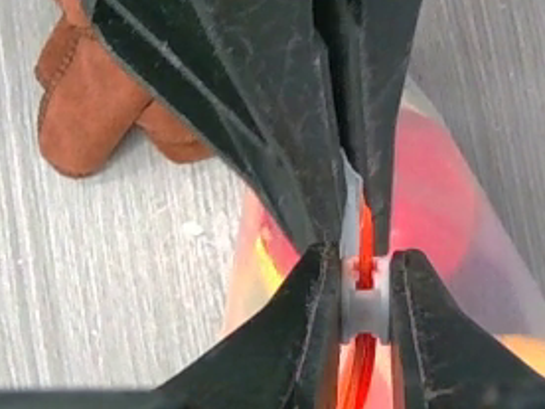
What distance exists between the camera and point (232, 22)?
11.8 cm

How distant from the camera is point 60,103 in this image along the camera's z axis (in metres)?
0.396

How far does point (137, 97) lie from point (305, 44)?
25.7 cm

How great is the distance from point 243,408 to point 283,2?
0.223ft

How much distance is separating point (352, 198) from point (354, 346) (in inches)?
1.66

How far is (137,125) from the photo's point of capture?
415 millimetres

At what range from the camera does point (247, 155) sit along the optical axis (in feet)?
0.557

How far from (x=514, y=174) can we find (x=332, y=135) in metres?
0.261

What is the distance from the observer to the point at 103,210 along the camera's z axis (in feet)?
1.367

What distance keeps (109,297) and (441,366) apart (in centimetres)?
34.7

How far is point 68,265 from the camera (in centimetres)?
41.9

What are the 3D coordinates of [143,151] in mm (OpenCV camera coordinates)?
(-66, -28, 414)

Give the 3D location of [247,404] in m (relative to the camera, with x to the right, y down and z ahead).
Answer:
(-0.002, 0.019, 0.076)

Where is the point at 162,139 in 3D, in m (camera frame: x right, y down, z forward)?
(-0.052, -0.032, 0.389)

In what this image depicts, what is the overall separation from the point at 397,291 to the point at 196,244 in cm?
29.8

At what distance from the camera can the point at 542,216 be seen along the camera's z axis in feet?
1.263

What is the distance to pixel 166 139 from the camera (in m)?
0.388

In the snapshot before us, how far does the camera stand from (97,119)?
0.386 meters
